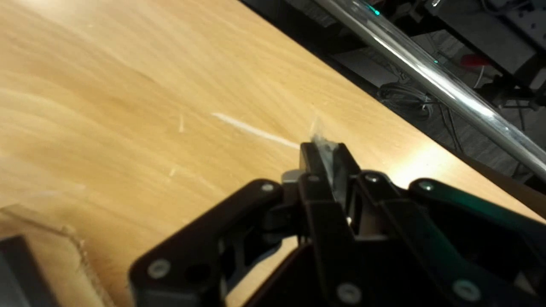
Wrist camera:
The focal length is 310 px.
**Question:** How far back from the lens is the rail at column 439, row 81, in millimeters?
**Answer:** About 276 mm from the camera.

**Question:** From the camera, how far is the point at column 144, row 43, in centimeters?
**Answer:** Close to 20.0 cm.

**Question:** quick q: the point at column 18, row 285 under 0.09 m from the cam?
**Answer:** No

